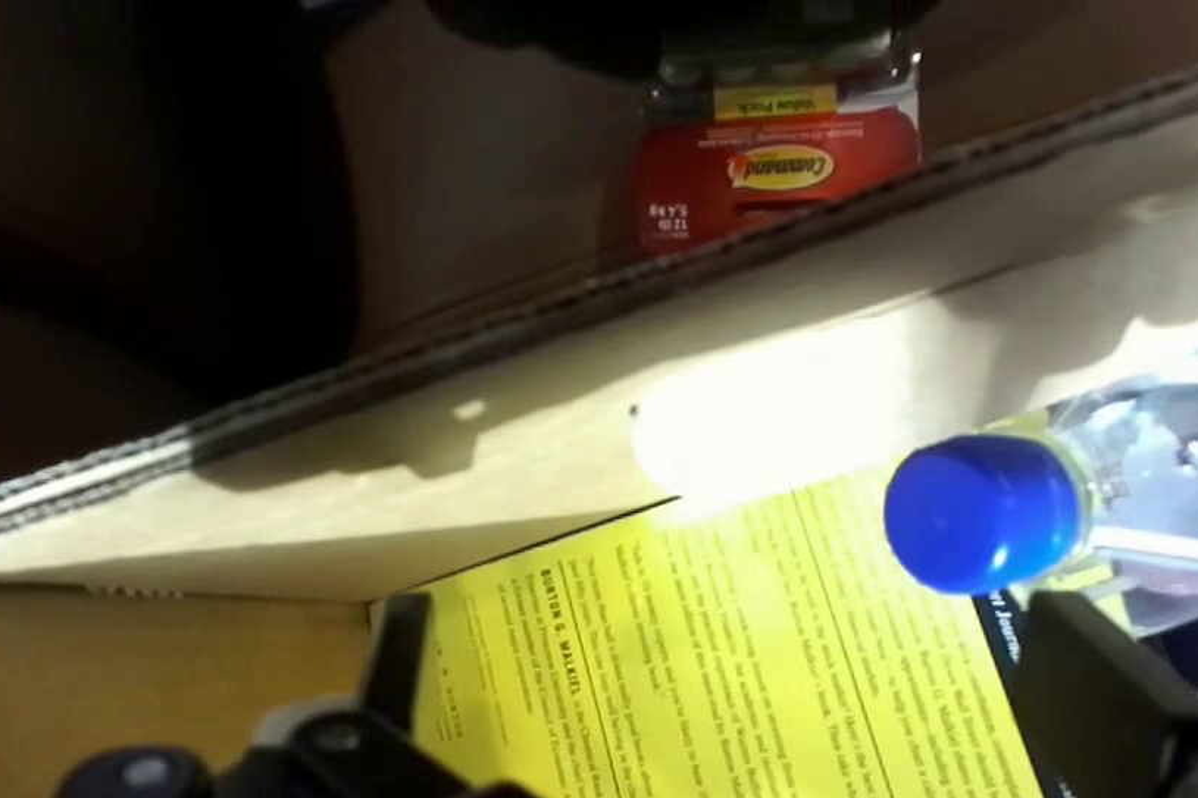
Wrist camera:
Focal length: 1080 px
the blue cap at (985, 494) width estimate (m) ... 0.034
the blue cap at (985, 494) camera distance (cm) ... 18.9
